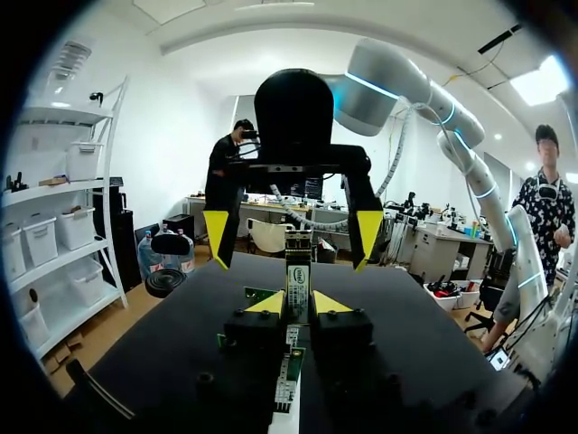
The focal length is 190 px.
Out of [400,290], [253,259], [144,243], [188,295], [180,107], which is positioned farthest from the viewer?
[180,107]

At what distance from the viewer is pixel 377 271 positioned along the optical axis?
1.983 ft

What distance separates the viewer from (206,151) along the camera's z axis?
2817 mm

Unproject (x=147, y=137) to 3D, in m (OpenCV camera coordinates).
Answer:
(-1.732, -0.960, 1.523)

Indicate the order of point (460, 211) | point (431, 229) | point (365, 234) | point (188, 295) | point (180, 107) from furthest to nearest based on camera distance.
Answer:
point (460, 211)
point (180, 107)
point (431, 229)
point (188, 295)
point (365, 234)

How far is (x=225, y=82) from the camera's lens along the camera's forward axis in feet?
7.48

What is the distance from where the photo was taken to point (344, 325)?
0.07 m

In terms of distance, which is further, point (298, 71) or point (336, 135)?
point (336, 135)

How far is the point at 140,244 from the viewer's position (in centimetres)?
138.9

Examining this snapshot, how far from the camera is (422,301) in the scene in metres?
0.41

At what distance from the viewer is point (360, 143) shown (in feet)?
8.97

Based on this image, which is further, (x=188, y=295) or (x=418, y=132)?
(x=418, y=132)

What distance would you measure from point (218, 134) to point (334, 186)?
225.1cm

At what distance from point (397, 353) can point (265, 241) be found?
163.9 centimetres

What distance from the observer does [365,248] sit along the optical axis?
0.11 meters

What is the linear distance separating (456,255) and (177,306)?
2.29 meters

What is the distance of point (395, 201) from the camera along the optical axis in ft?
9.18

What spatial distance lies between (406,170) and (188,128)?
11.388 ft

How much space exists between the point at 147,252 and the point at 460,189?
4596 mm

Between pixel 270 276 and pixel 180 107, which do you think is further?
pixel 180 107

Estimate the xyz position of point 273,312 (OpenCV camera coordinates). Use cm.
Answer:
(-1.2, 4.5, 8.6)

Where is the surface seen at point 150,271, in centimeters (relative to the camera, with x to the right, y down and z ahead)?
(-147.0, 50.4, 142.6)

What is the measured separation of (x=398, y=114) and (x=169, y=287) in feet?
12.27
